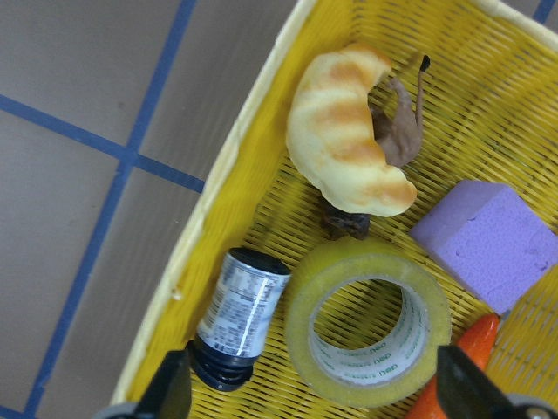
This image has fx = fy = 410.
Query: So that the arms' paths don't cross, which object should the left-hand arm in the image handle, the croissant or the purple foam block at (485, 241)?
Result: the croissant
Query: With x increasing toward the image's left edge, which of the dark bottle at (241, 313) or the croissant has the larger x?
Result: the dark bottle
Query: Which way would you flick the purple foam block at (485, 241), left or right from the camera's view, to shrink its gap to the yellow tape roll?
Result: left
Query: Which is safer from a crop that removes the top part of the photo, the yellow tape roll or the croissant?
Result: the yellow tape roll
